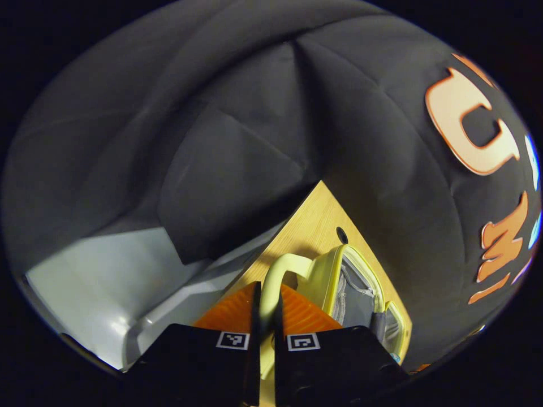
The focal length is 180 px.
whats closer to the camera the spot at pixel 313,264 or the spot at pixel 285,266
the spot at pixel 285,266
Tell me if the spot at pixel 186,225 is nearer to the camera than 2000 millimeters. (yes/no)
yes
Find the depth of the spot at pixel 148,185.
543 millimeters
Relative to the camera, is the spot at pixel 242,182 farther off than the spot at pixel 134,159? (yes/no)
yes
Compute the depth of the spot at pixel 293,87 in camera coordinates.
408 millimeters
